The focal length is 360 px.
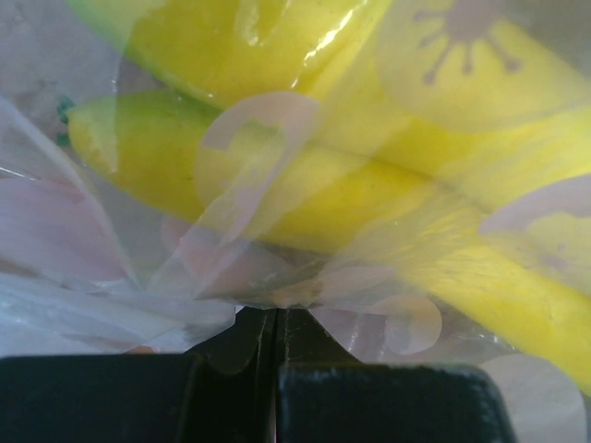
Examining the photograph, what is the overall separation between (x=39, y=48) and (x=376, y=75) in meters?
0.079

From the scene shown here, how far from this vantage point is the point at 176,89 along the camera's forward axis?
84 mm

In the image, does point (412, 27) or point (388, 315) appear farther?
point (388, 315)

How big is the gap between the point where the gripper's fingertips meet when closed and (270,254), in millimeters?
44

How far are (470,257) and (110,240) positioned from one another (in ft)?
0.358

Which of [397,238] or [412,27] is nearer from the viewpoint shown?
[412,27]

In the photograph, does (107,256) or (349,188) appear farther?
(107,256)

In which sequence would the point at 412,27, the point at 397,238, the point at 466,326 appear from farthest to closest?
1. the point at 466,326
2. the point at 397,238
3. the point at 412,27

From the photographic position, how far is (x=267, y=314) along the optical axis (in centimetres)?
10.4

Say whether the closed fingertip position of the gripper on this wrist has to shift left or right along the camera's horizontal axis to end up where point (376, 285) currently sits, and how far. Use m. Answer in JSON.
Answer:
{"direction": "right", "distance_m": 0.031}

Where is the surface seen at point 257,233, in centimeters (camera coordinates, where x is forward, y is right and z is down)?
(10.0, -1.2, 0.3)

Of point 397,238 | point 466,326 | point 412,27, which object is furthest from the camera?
point 466,326

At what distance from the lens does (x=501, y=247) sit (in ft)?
0.346

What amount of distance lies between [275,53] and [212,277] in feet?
0.216

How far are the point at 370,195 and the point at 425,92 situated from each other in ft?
0.089

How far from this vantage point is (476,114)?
0.085 metres

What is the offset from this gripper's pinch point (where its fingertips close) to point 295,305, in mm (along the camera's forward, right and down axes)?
(-36, 6, 1)

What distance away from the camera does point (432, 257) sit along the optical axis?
0.106 metres

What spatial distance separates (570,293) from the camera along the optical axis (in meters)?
0.113

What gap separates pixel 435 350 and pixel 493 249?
0.041 metres

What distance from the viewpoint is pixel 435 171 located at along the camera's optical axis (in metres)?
0.092

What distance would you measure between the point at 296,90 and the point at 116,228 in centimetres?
6.7

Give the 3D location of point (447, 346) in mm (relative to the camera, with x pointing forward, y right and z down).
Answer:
(122, 50, 42)

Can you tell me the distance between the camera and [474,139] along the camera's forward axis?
0.286 ft

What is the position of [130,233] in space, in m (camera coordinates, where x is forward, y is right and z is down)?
(0.108, -0.051, 0.003)

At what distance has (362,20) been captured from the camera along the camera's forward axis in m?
0.077
